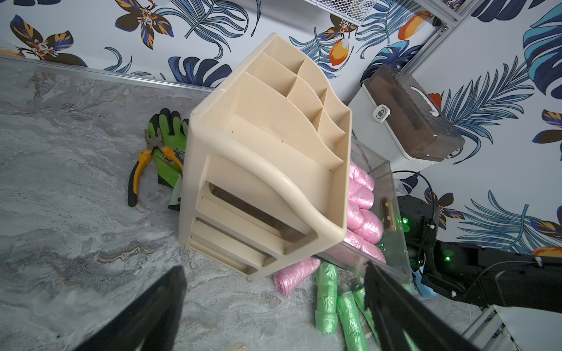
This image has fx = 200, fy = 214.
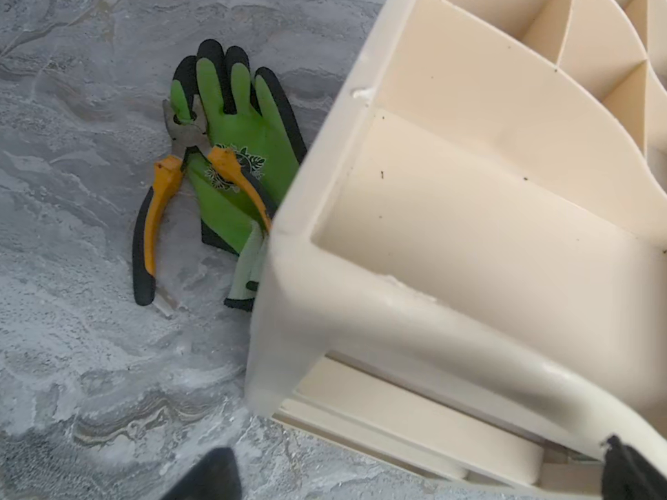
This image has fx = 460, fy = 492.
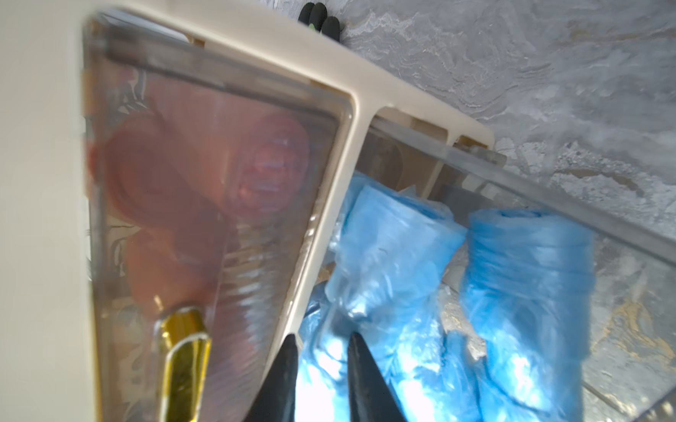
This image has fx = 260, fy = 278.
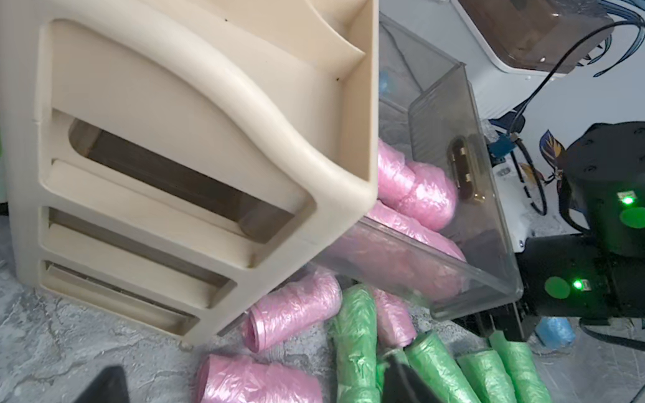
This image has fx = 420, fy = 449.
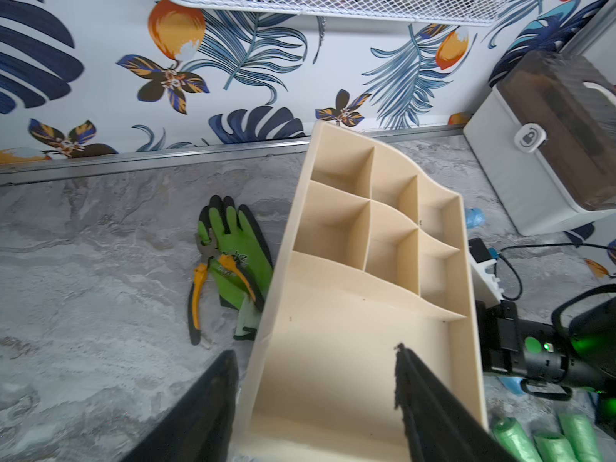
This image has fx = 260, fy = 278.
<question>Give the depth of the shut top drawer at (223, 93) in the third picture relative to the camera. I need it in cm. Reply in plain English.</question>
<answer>Looks like 5.8cm.</answer>
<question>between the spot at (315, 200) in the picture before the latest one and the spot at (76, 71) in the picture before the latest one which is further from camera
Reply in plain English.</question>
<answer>Farther: the spot at (315, 200) in the picture before the latest one</answer>
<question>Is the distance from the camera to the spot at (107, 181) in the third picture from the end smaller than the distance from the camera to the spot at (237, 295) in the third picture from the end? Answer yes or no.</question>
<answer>yes</answer>
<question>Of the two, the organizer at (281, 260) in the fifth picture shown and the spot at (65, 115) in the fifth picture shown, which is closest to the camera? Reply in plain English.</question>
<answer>The organizer at (281, 260) in the fifth picture shown is closest.</answer>
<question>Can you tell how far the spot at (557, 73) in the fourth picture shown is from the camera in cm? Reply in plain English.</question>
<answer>I'd estimate 69.1cm.</answer>
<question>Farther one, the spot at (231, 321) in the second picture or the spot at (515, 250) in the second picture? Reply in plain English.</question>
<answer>The farther one is the spot at (231, 321) in the second picture.</answer>
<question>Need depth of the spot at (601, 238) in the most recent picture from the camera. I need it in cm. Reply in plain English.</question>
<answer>58.9cm, roughly.</answer>
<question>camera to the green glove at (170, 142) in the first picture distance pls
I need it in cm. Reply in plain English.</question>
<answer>The camera is 41.9cm from the green glove at (170, 142) in the first picture.</answer>
